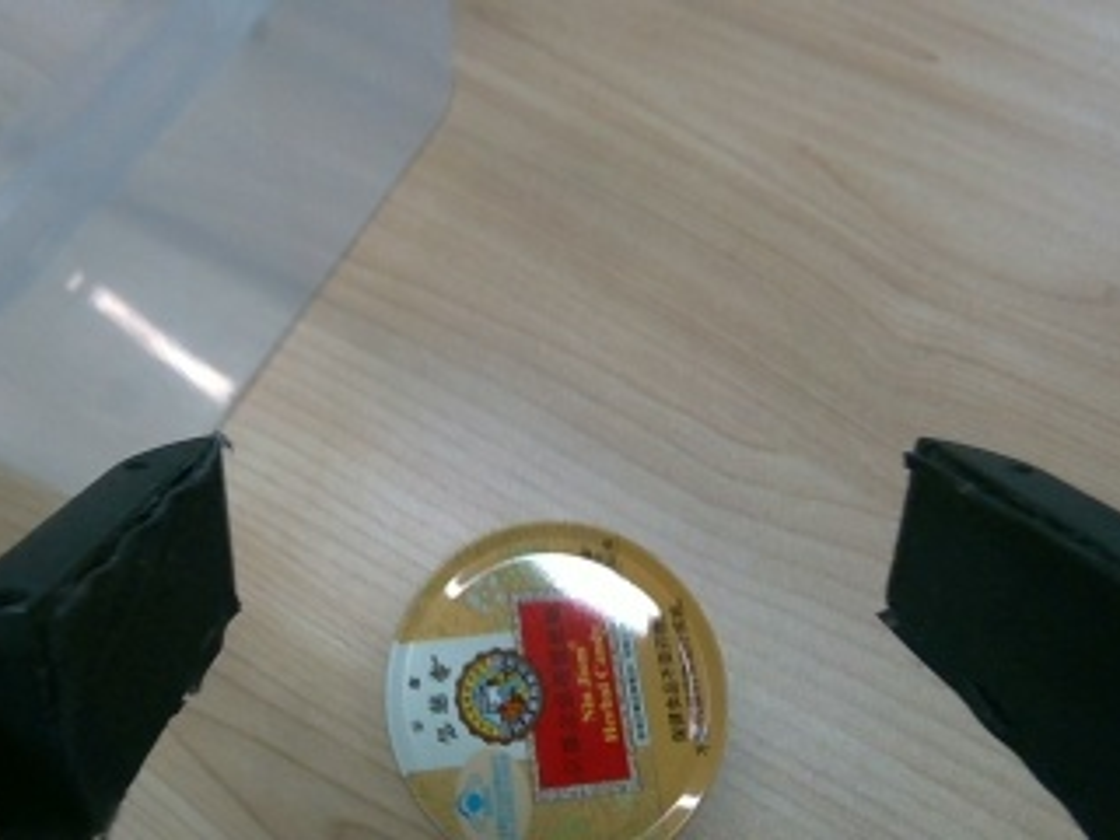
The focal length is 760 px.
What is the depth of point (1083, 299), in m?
0.215
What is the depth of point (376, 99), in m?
0.238
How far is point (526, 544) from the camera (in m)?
0.166
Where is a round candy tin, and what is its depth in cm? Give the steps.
Pixel: (558, 673)
Edge pixels: (389, 685), (722, 678)
Span in the image = √((722 − 389)² + (685 − 678)²) = 333 px
Actual span ≈ 6.8 cm
Depth = focal length × actual span ÷ span in the image = 760 × 6.8 ÷ 333 = 15.5 cm
